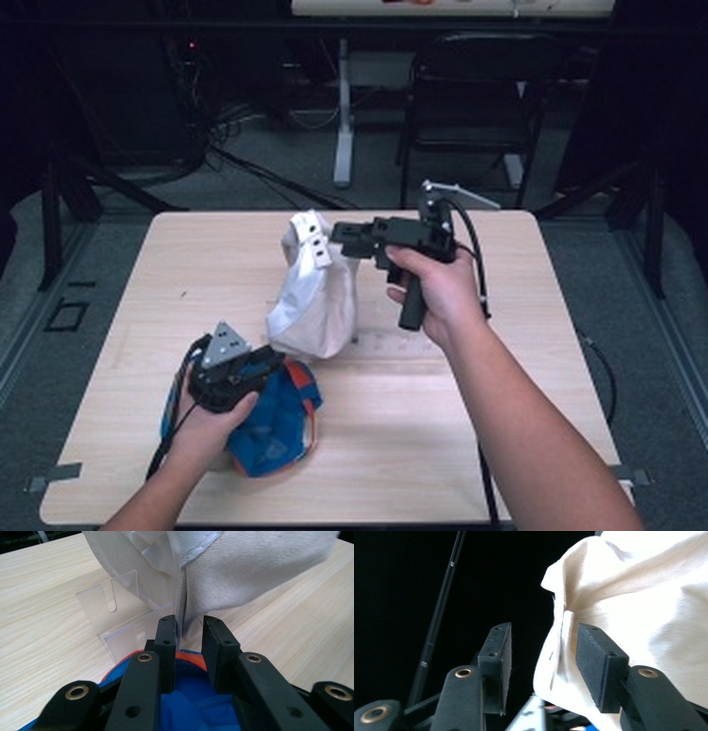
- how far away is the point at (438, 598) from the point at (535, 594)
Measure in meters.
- The distance separating the point at (535, 594) and the point at (438, 598) is roughly 0.553 meters.
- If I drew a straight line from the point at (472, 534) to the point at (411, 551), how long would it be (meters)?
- The distance of the point at (472, 534) from the point at (411, 551) is about 0.319 meters.
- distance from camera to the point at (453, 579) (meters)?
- From the lens, the point at (453, 579) is about 1.069 meters away.
